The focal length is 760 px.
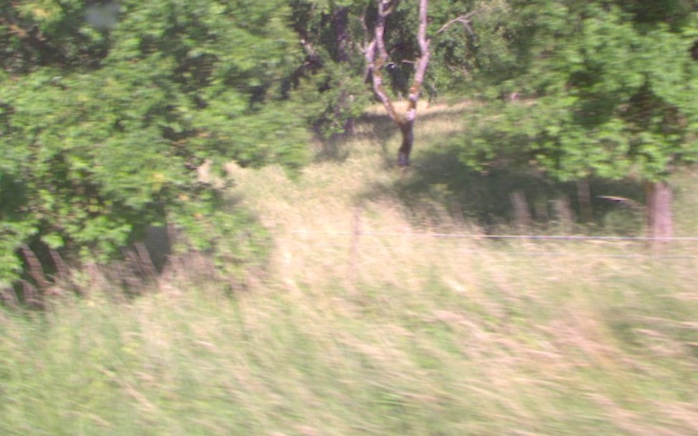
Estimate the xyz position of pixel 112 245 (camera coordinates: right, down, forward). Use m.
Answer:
(-2.10, 0.23, 6.58)

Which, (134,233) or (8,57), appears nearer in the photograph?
(134,233)

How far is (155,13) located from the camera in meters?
6.47

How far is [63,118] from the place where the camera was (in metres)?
6.59

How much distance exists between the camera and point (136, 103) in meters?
6.38

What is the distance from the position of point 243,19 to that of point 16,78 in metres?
2.52

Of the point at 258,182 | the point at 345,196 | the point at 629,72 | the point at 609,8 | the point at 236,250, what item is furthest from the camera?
the point at 258,182

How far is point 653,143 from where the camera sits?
9590 mm

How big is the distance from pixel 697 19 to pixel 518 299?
5.71 metres

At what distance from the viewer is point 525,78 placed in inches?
437

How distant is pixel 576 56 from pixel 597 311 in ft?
13.0

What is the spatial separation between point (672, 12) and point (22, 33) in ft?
25.9

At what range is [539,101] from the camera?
10.00 m

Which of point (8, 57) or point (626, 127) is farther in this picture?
point (626, 127)

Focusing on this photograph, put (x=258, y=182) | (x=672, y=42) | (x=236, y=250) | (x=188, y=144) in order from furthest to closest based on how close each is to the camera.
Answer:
(x=258, y=182) → (x=672, y=42) → (x=188, y=144) → (x=236, y=250)

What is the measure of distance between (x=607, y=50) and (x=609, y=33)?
21.3 inches

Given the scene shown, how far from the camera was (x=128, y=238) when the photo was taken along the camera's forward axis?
22.4ft

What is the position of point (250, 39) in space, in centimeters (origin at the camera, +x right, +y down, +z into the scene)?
(-91, -156, 678)

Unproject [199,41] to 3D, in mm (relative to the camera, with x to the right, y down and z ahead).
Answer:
(-1433, -1628, 7095)

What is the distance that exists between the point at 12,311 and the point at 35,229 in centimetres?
110

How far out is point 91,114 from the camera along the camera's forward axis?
20.5ft

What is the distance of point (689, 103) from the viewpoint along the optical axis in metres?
9.27

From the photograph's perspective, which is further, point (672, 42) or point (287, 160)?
point (672, 42)
